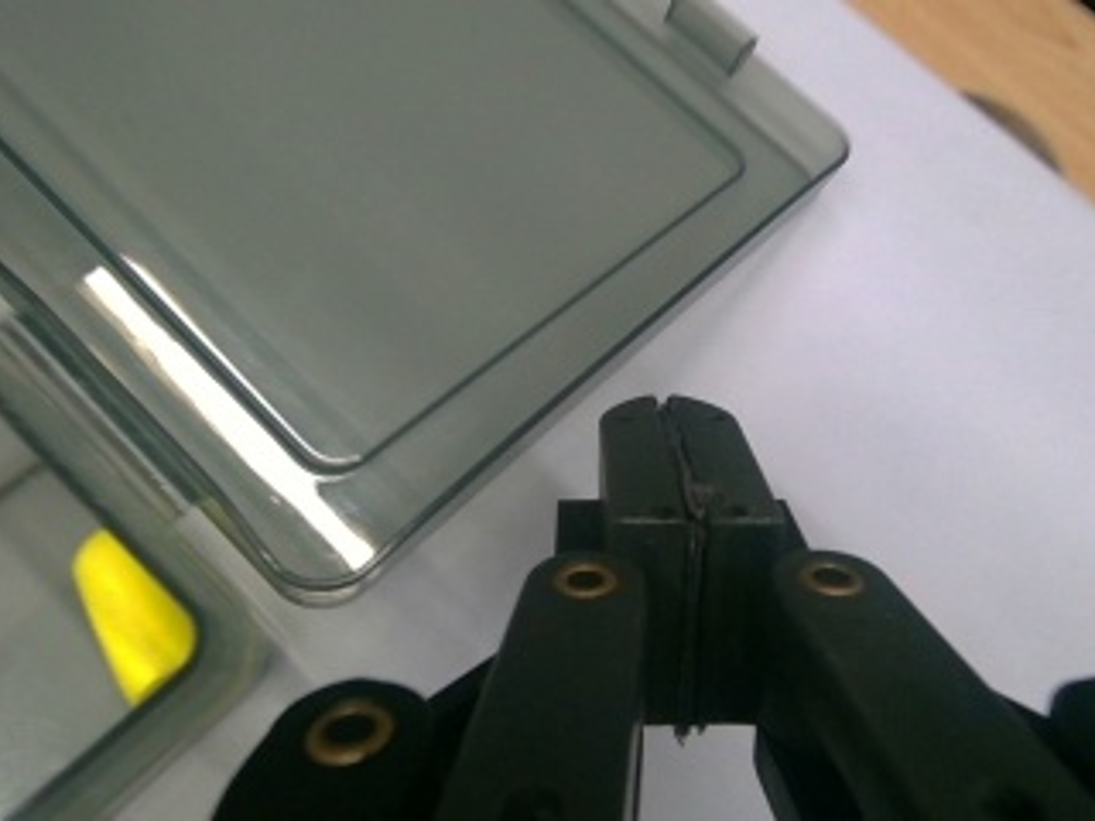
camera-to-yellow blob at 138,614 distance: 97 millimeters
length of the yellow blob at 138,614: 23 millimeters
